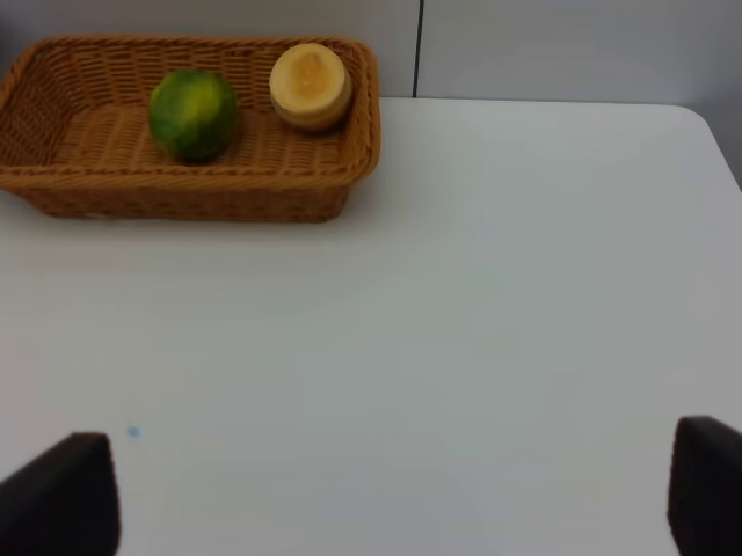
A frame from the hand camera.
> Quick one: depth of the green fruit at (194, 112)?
54 cm
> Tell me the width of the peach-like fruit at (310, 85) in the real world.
7 cm
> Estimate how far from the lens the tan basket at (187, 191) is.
49 cm
